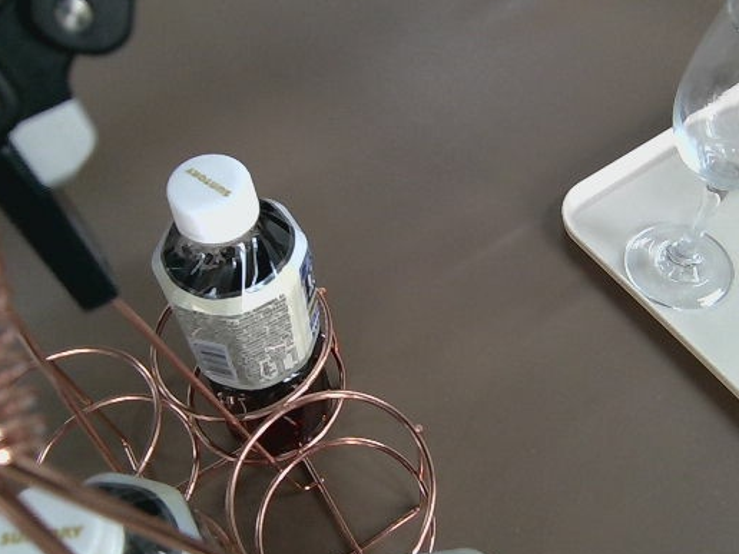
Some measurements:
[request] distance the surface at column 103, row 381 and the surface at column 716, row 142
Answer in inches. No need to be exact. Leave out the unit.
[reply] 15
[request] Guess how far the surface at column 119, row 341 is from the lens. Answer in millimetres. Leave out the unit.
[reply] 459
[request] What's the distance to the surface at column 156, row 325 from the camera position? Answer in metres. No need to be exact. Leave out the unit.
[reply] 0.43
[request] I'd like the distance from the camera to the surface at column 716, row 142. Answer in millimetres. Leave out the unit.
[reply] 308
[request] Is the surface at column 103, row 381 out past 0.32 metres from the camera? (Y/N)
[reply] Y
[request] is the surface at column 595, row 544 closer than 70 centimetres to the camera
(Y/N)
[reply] Y
